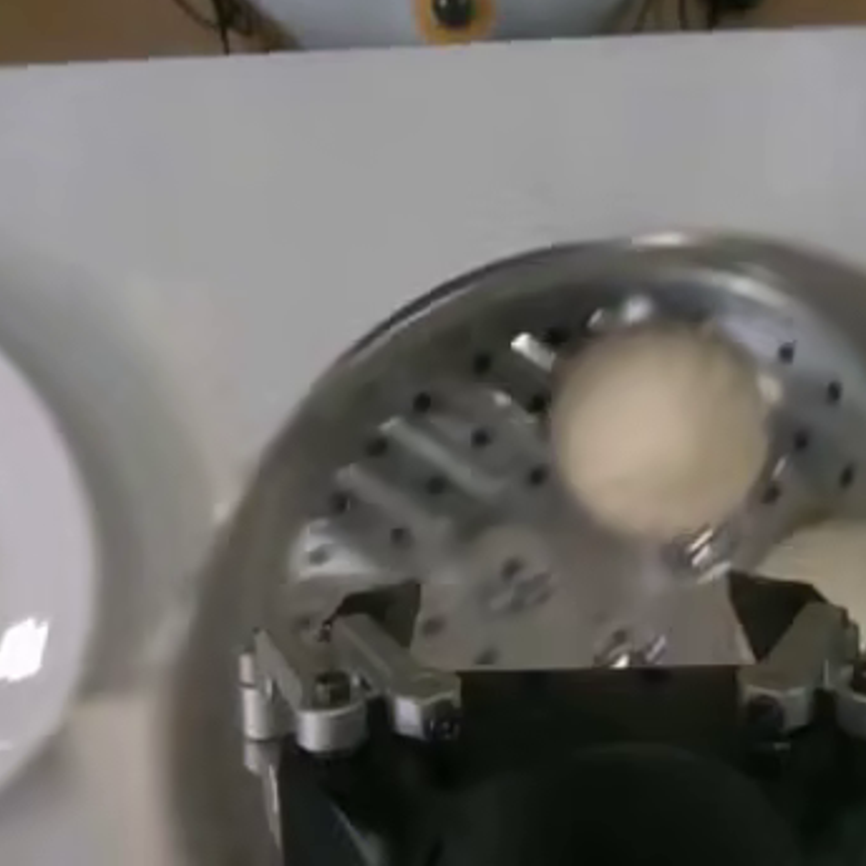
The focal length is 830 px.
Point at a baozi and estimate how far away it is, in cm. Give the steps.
Pixel: (655, 429)
Edges: (660, 320), (660, 545)
Size in the image = 545 - 320 = 225 px
Real size ≈ 7.6 cm
Distance from the camera = focal length * real size / size in the image = 830 * 7.6 / 225 = 28.0 cm
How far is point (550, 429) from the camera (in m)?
0.295
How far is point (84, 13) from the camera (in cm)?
103.7
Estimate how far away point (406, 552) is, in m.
0.301
